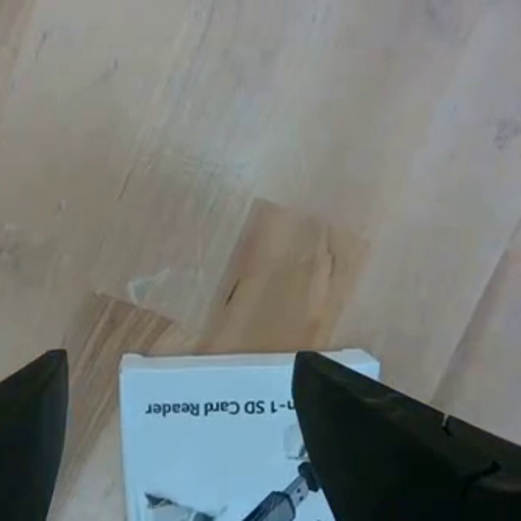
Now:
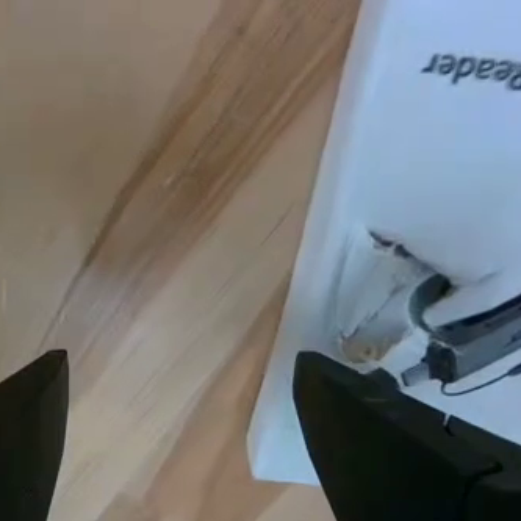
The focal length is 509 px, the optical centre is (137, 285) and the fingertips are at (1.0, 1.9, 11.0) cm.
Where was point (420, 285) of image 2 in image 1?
[194, 517]
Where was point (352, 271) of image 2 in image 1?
[147, 519]
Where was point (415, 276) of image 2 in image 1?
[187, 513]
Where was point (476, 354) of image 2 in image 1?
out of view
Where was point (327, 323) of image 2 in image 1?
out of view
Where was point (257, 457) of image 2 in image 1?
out of view
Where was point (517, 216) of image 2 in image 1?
[224, 474]
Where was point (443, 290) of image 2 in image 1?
[208, 518]
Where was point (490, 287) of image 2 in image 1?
[227, 516]
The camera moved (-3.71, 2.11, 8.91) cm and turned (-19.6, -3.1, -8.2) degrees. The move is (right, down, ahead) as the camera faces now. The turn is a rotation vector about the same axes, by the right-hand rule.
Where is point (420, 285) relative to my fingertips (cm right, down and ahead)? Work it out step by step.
Match in image 1: (194, 517)
Lens distortion: small
Corrected for the turn = (194, 517) rotated by (19.6, 3.1, 8.2) degrees = (197, 337)
Parallax in x = 197 − 420 = -223 px
Pixels from centre = 197 − 137 = 60 px
Depth = (focal length × move right − pixels from centre × move ahead) ÷ parallax = (509 × (-3.71) − 60 × 8.91) ÷ (-223) = (-1888.39 − 534.6) ÷ (-223) = -2422.99 ÷ (-223) = 10.9 cm
Right of the camera = (x − centre x) × depth ÷ focal length = (420 − 137) × 10.9 ÷ 509 = 6.1 cm
Down from the camera = (y − centre y) × depth ÷ focal length = (285 − 285) × 10.9 ÷ 509 = 0.0 cm
Offset = (right, down, depth) − fingertips = (6.1, 0.0, 10.9) − (1.0, 1.9, 11.0) = (5.1, -1.9, -0.1) cm
Would the fingertips close on that exact spot? no
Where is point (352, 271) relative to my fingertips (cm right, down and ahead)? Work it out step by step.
Match in image 1: (147, 519)
Lens distortion: small
Corrected for the turn = (147, 519) rotated by (19.6, 3.1, 8.2) degrees = (154, 332)
Parallax in x = 154 − 352 = -198 px
Pixels from centre = 154 − 137 = 17 px
Depth = (focal length × move right − pixels from centre × move ahead) ÷ parallax = (509 × (-3.71) − 17 × 8.91) ÷ (-198) = (-1888.39 − 151.47) ÷ (-198) = -2039.86 ÷ (-198) = 10.3 cm
Right of the camera = (x − centre x) × depth ÷ focal length = (352 − 137) × 10.3 ÷ 509 = 4.4 cm
Down from the camera = (y − centre y) × depth ÷ focal length = (271 − 285) × 10.3 ÷ 509 = -0.3 cm
Offset = (right, down, depth) − fingertips = (4.4, -0.3, 10.3) − (1.0, 1.9, 11.0) = (3.4, -2.2, -0.7) cm
Would the fingertips close on that exact spot? no
